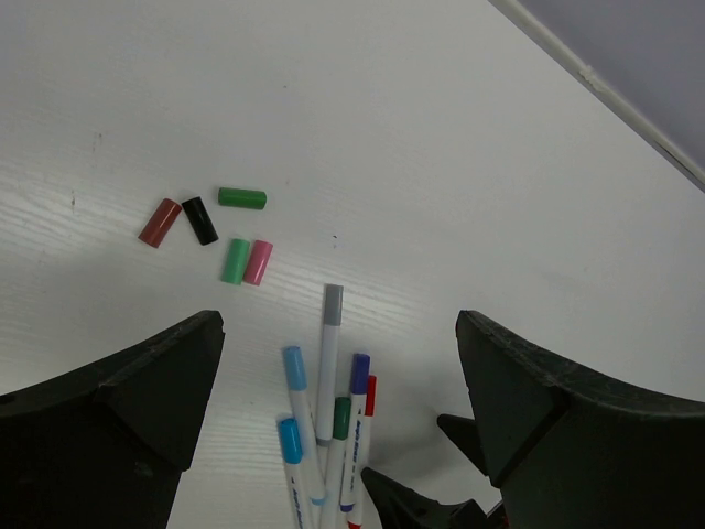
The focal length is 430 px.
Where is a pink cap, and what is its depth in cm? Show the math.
Location: (260, 248)
Opposite edges: (251, 282), (264, 242)
Apparent size = sqrt((264 - 251)^2 + (282 - 242)^2) = 42 px
Real size ≈ 2.9 cm
Distance from the camera = focal length * real size / apparent size = 430 * 2.9 / 42 = 29.7 cm
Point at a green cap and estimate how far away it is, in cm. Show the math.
Location: (342, 419)
Opposite edges: (340, 439), (343, 397)
Apparent size = sqrt((343 - 340)^2 + (439 - 397)^2) = 42 px
Real size ≈ 3.2 cm
Distance from the camera = focal length * real size / apparent size = 430 * 3.2 / 42 = 32.8 cm
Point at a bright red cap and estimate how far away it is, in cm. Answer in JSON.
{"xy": [370, 379], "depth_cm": 34.3}
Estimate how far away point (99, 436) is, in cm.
8.0
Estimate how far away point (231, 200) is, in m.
0.284
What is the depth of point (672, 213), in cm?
58.3
